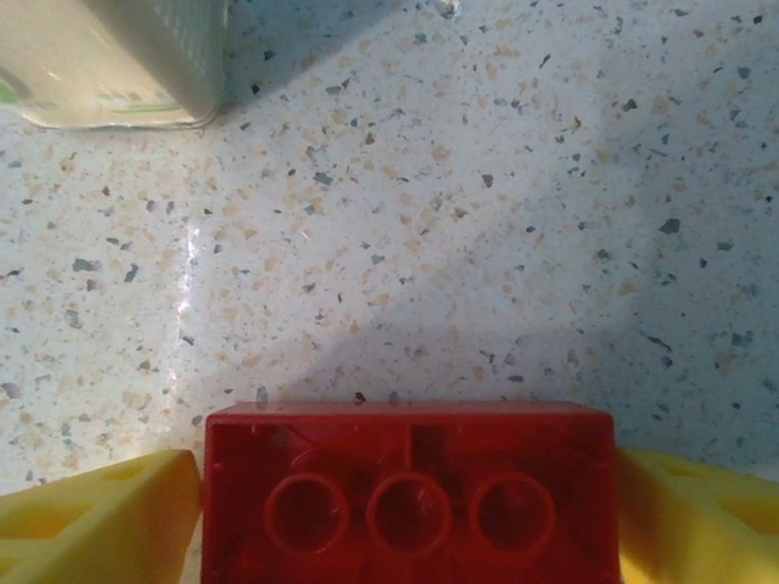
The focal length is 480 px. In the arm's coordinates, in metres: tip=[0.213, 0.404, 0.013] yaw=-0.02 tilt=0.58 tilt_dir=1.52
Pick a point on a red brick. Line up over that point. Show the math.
Red brick: pixel (408, 499)
Spot straight below the gripper: (398, 473)
Offset right in the image ≈ 0.002 m
Offset up in the image ≈ -0.001 m
Image right, in the arm's axes = (cos(yaw), sin(yaw)) = (cos(-0.02), sin(-0.02)) = (1.000, -0.020)
Image up, in the arm's axes = (-sin(yaw), cos(yaw)) = (0.020, 1.000)
Move = offset right * image right + offset up * image up = 0.002 * (1.000, -0.020) + (-0.001) * (0.020, 1.000) = (0.002, -0.001) m
New position = tip + move = (0.213, 0.404) + (0.002, -0.001) = (0.215, 0.403) m
Distance to move = sqrt(0.002^2 + (-0.001)^2) = 0.002 m
Lined up to begin with (within 0.02 m)? 0.002 < 0.02, so yes
